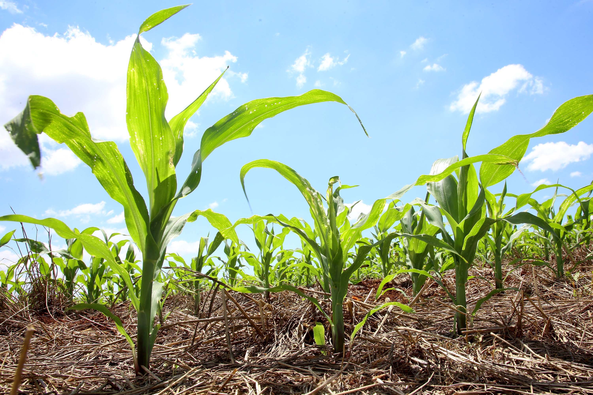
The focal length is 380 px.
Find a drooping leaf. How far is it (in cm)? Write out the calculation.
Position in the image: (258, 115)
Edge pixels: (202, 138), (335, 94)
Size in pixels = √((335 − 202)² + (138 − 94)²) = 140 px
Actual size ≈ 18.5 cm
Distance from the camera = focal length × actual size / size in pixels = 380 × 18.5 / 140 = 50.2 cm
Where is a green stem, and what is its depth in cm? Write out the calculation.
Position in the image: (337, 321)
Edge pixels: (335, 289), (338, 352)
Size in pixels = √((338 − 335)² + (352 − 289)²) = 63 px
Actual size ≈ 8.8 cm
Distance from the camera = focal length × actual size / size in pixels = 380 × 8.8 / 63 = 53.1 cm
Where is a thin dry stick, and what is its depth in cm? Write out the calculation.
Position in the image: (226, 325)
Edge pixels: (222, 290), (233, 364)
Size in pixels = √((233 − 222)² + (364 − 290)²) = 75 px
Actual size ≈ 10.8 cm
Distance from the camera = focal length × actual size / size in pixels = 380 × 10.8 / 75 = 54.7 cm
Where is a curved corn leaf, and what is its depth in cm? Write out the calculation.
Position in the image: (150, 126)
Edge pixels: (138, 39), (156, 215)
Size in pixels = √((156 − 138)² + (215 − 39)²) = 177 px
Actual size ≈ 22.5 cm
Distance from the camera = focal length × actual size / size in pixels = 380 × 22.5 / 177 = 48.3 cm
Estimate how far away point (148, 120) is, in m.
0.481
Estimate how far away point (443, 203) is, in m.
0.646
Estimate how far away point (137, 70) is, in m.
0.472
